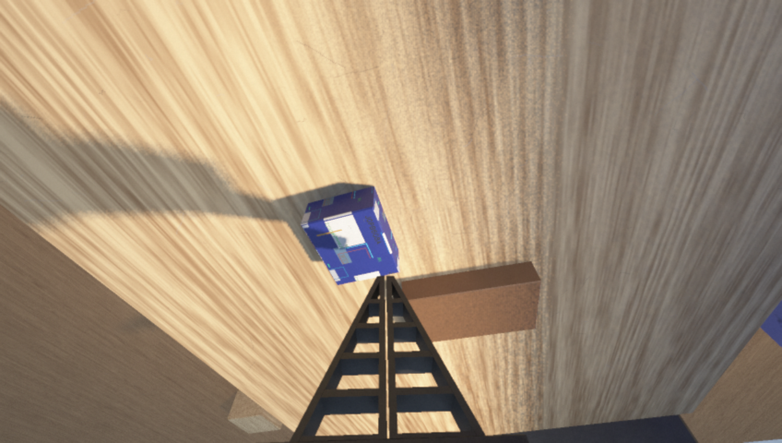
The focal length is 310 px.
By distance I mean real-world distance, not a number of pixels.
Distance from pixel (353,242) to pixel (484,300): 115 mm
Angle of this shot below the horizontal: 52°
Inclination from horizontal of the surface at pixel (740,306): 0°
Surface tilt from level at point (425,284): 90°
